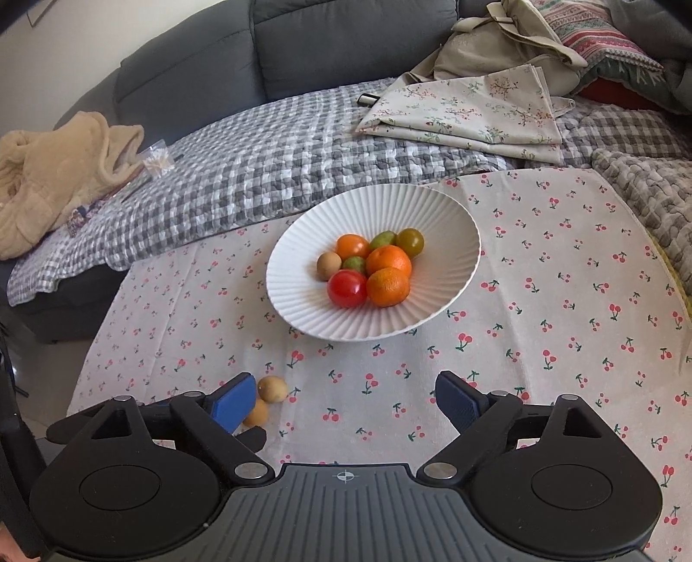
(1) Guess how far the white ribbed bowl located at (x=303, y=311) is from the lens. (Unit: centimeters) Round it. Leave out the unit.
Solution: 30
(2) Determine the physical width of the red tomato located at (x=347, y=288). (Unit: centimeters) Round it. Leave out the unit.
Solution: 4
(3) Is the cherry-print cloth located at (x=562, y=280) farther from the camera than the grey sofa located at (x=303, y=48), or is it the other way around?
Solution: grey sofa
